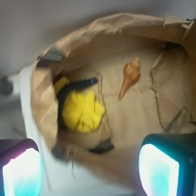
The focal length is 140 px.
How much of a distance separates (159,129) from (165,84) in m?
0.08

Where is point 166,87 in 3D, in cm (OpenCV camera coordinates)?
(12.4, -1.8, 25.2)

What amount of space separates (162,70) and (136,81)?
0.169ft

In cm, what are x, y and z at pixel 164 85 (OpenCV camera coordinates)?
(12.2, -2.3, 25.3)

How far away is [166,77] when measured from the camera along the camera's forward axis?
0.837 ft

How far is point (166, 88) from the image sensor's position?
25.2 centimetres

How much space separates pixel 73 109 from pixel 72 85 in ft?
0.16

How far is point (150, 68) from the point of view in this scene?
260mm

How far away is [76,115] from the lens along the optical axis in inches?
9.38

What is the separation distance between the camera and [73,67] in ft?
0.87

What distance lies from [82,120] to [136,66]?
0.14m

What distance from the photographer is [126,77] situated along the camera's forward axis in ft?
0.84

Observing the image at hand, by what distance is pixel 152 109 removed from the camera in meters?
0.25

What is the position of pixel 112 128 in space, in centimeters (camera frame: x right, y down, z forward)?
(2.6, 5.7, 25.0)

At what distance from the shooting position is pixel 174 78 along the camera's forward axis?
0.25m

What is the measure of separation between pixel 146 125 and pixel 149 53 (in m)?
0.14

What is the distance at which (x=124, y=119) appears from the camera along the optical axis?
0.25m

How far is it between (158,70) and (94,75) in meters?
0.12
